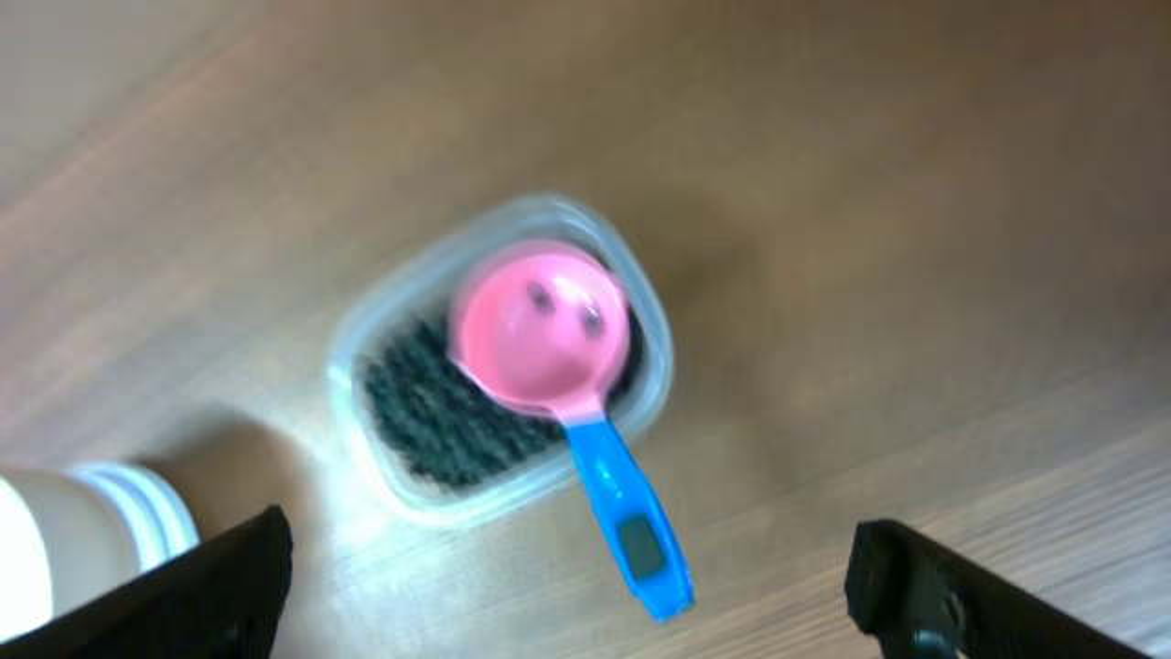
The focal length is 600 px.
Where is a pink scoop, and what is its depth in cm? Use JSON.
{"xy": [538, 330], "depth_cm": 25.1}
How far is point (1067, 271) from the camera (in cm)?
26.8
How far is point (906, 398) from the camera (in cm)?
28.1
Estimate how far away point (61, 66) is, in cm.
44.8
